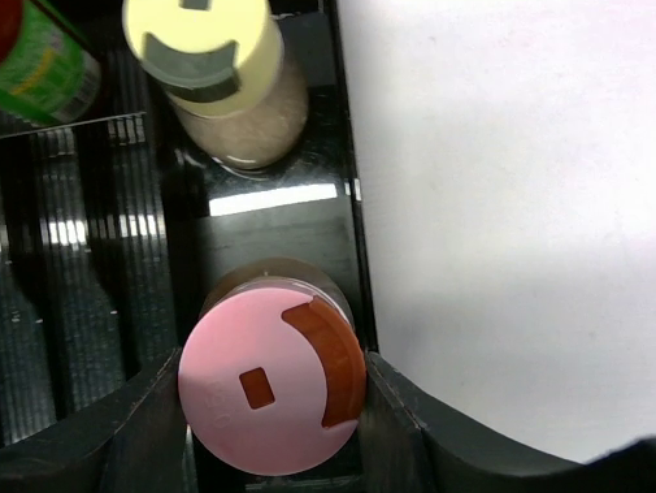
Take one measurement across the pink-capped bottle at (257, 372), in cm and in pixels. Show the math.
Physical span ≈ 4.5 cm
Edges: (179, 396), (357, 343)
Span in the image = sqrt((357 - 179)^2 + (396 - 343)^2) = 186 px
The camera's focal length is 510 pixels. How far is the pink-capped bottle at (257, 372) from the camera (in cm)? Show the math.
Depth = focal length * physical span / span in the image = 510 * 4.5 / 186 = 12.3 cm
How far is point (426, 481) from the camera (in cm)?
7.9
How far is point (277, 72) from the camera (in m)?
0.188
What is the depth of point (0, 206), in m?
0.277
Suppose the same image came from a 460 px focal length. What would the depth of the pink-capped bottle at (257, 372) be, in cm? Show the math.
Depth = focal length * physical span / span in the image = 460 * 4.5 / 186 = 11.1 cm
